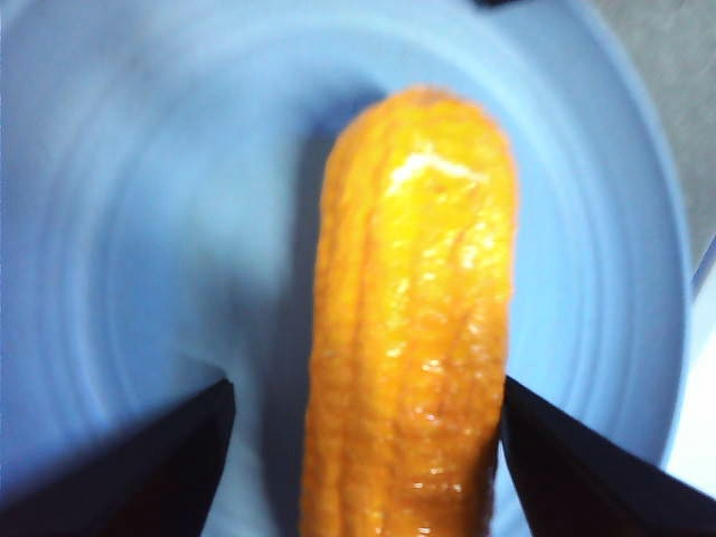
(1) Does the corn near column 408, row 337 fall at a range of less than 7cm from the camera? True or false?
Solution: false
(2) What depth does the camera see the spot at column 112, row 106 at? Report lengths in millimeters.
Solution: 120
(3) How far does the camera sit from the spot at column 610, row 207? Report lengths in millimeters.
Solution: 197
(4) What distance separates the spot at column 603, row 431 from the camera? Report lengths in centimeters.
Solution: 18.9
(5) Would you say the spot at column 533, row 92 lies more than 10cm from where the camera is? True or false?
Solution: true
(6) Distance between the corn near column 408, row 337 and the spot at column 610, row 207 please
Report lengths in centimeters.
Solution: 13.2
